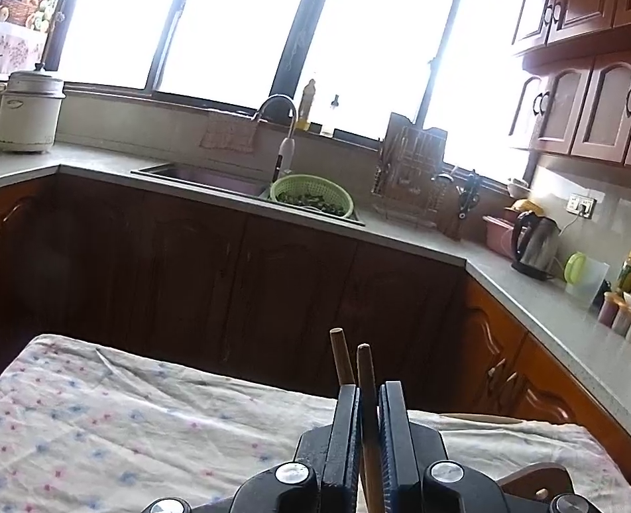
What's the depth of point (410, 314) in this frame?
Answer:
52.4 in.
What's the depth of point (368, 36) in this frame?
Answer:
71.1 in.
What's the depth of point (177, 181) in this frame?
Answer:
51.3 in.
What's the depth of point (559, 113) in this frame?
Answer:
52.1 in.
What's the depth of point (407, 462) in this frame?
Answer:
3.1 in.
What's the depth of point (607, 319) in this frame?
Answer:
37.8 in.
